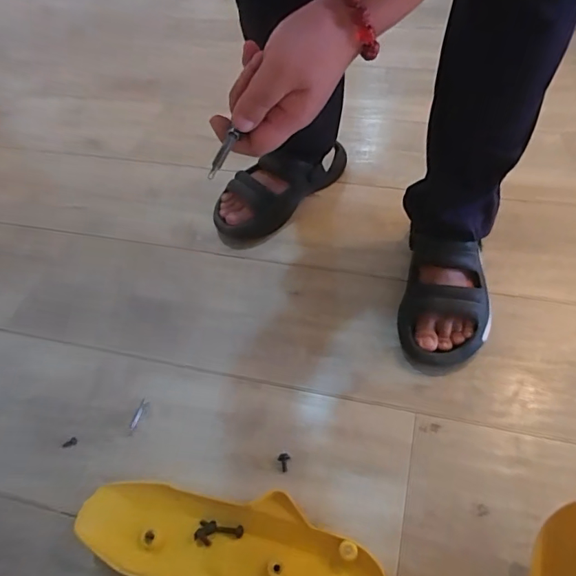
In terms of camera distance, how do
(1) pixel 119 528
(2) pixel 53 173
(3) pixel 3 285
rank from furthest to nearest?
(2) pixel 53 173, (3) pixel 3 285, (1) pixel 119 528

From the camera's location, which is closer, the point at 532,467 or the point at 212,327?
the point at 532,467

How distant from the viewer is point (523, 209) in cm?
69.1

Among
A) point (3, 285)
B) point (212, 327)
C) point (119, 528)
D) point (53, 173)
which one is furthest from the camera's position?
point (53, 173)

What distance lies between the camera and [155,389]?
621 millimetres

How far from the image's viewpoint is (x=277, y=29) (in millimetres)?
309

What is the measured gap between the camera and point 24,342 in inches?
27.03

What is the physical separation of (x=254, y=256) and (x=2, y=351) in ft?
1.25

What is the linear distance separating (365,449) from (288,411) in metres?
0.10

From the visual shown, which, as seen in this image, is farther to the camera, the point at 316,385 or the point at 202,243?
the point at 202,243

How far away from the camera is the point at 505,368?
0.58m

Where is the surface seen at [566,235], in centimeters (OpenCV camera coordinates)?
(41.6, -7.9, 66.6)

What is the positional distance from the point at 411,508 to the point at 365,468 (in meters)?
0.06

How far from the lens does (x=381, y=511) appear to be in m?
0.49

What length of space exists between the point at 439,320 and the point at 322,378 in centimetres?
16.7

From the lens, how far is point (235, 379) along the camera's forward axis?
603mm

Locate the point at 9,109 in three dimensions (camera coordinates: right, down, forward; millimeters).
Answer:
(-646, -418, 1119)

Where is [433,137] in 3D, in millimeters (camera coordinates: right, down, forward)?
(177, -182, 546)

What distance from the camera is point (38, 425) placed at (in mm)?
605

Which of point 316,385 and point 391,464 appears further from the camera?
point 316,385

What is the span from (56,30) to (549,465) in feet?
5.18

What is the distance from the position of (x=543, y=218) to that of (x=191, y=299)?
548 millimetres

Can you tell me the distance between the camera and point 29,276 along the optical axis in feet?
2.52
